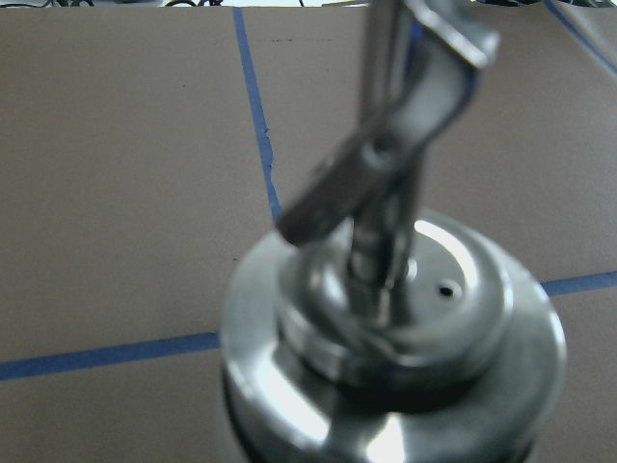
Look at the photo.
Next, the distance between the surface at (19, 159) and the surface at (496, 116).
Approximately 392 millimeters
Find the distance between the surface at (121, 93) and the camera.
Approximately 376 millimeters
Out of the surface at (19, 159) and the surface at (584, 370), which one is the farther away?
The surface at (19, 159)
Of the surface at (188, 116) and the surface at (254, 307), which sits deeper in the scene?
The surface at (188, 116)
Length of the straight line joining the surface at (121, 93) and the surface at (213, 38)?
Approximately 124 millimeters
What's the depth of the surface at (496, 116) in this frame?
Approximately 409 millimeters
